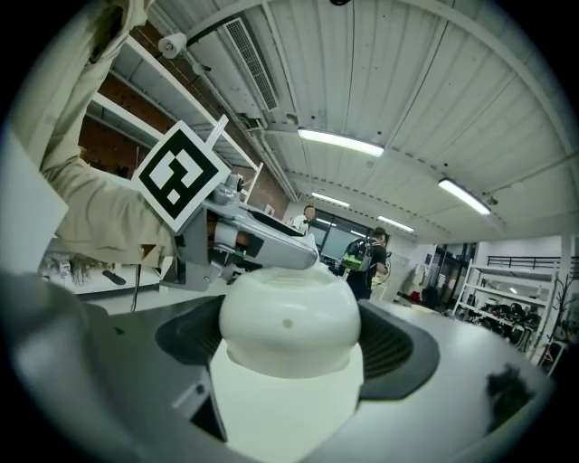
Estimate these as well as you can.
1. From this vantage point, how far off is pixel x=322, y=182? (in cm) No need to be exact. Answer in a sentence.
The distance from the camera to pixel x=322, y=182 is 371cm.
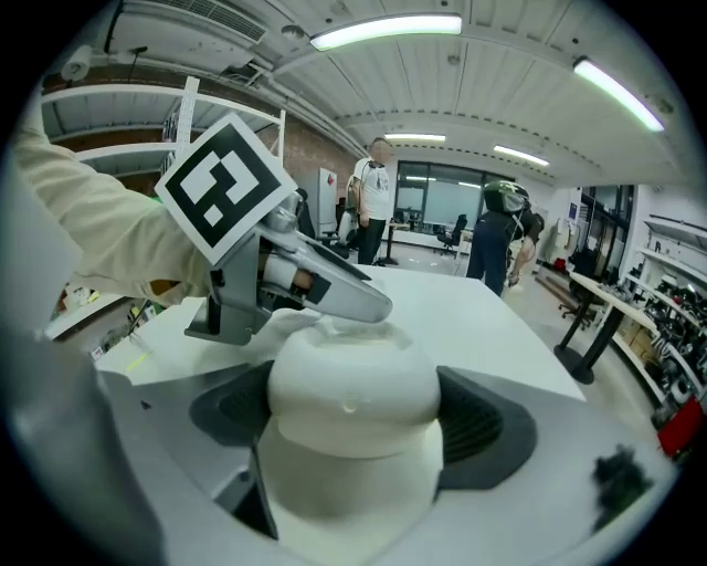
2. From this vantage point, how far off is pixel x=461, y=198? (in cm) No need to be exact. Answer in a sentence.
The distance from the camera to pixel x=461, y=198 is 406cm.
